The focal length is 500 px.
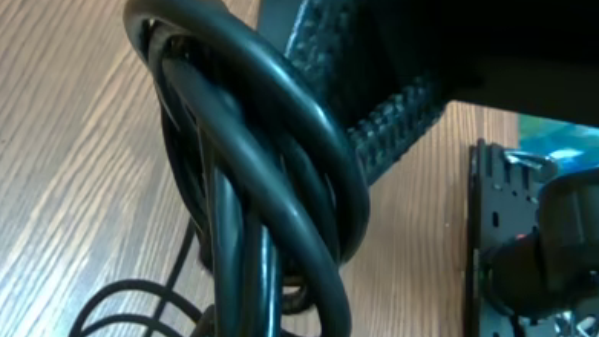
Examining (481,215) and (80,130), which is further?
(481,215)

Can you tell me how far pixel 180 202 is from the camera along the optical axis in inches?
16.18

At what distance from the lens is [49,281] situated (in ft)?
1.150

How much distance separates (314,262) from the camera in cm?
7.9

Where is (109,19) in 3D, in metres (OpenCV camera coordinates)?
(-0.190, -0.149, 0.476)

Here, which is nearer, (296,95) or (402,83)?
(296,95)

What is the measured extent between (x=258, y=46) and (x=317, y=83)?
19 mm

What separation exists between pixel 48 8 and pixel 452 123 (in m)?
0.433

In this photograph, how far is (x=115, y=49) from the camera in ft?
1.515

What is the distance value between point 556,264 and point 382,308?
0.139 metres

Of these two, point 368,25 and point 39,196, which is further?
point 39,196

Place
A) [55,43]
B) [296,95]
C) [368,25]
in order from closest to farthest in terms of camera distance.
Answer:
[296,95]
[368,25]
[55,43]

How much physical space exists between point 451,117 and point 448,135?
0.026 meters

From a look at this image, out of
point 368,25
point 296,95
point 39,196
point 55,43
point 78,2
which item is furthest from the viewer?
point 78,2

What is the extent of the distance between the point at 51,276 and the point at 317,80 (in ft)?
1.099

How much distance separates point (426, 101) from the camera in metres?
0.124

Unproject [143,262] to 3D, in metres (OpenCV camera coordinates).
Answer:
(-0.122, 0.073, 0.379)

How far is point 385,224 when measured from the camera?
1.527 feet

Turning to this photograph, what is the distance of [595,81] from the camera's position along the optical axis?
0.108 meters

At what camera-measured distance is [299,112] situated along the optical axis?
0.254 feet

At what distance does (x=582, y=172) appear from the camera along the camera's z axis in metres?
0.354

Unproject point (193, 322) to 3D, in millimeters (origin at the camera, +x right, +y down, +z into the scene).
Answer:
(-80, 116, 371)
